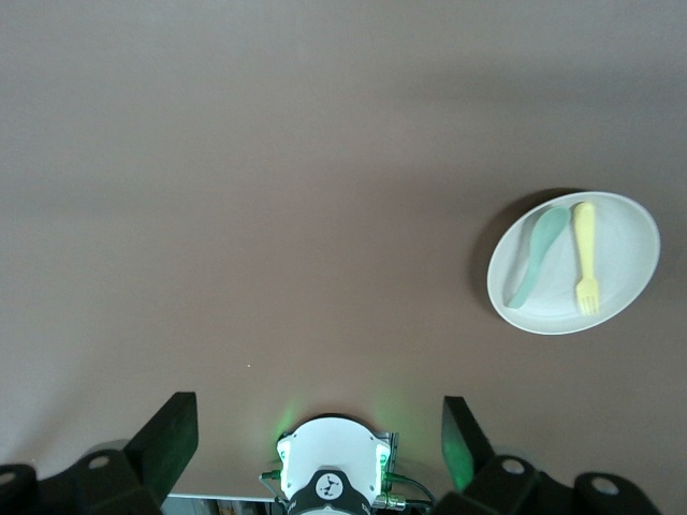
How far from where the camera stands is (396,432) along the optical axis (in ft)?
2.238

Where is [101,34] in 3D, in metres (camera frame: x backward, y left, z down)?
(-0.409, 0.243, -0.225)

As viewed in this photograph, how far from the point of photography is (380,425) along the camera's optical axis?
674mm

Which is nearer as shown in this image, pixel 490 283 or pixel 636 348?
pixel 490 283

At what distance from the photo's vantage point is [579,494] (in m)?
0.097

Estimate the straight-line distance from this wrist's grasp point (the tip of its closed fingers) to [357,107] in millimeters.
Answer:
354

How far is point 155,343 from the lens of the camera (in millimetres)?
602

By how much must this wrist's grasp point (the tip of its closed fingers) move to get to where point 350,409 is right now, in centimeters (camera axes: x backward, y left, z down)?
(-49.4, -1.6, 17.1)

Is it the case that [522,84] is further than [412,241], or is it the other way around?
[412,241]

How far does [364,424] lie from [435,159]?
43.9 cm

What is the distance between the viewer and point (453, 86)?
0.424 m

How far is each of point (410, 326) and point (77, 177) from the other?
1.487ft

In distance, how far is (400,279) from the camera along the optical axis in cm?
53.8

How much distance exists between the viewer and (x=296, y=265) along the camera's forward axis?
532 mm

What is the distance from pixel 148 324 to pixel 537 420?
61.1 cm

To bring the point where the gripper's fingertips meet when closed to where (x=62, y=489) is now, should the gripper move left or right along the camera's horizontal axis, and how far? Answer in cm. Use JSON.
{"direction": "left", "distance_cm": 5.9}

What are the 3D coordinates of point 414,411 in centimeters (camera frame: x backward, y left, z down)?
(-65.7, -10.8, 23.6)

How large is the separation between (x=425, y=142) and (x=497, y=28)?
0.124 meters

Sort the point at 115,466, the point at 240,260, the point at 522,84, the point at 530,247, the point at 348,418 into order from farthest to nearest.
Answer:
the point at 348,418
the point at 240,260
the point at 530,247
the point at 522,84
the point at 115,466

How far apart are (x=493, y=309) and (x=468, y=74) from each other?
0.982 ft

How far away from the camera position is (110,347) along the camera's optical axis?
608mm

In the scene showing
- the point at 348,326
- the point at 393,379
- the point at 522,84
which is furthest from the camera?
the point at 393,379

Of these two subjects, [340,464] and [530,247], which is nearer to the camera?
[530,247]

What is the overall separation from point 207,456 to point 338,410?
264 millimetres

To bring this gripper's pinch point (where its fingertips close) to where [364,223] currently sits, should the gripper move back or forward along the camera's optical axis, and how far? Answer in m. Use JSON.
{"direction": "forward", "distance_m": 0.337}

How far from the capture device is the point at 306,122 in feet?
1.461

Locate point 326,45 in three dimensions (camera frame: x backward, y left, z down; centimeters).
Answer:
(-40.9, 2.0, -21.4)
